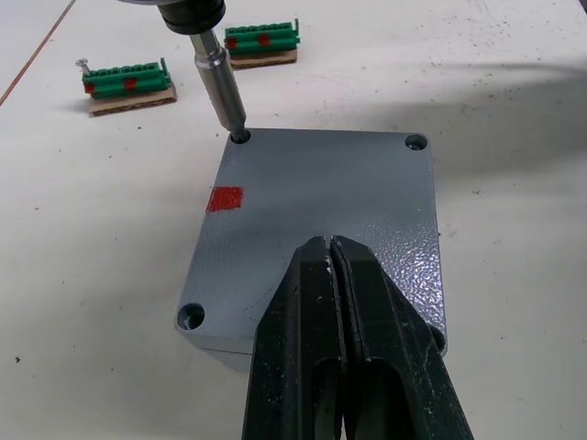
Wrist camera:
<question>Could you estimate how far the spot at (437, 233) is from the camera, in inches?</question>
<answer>4.3 inches.</answer>
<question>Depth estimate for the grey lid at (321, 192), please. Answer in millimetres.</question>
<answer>117 millimetres.</answer>
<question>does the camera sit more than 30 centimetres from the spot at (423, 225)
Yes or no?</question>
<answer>No.</answer>
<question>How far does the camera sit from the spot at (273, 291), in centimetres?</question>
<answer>10.1 centimetres.</answer>
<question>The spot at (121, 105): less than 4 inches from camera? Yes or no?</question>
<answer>No.</answer>
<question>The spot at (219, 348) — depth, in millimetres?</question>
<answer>107 millimetres.</answer>
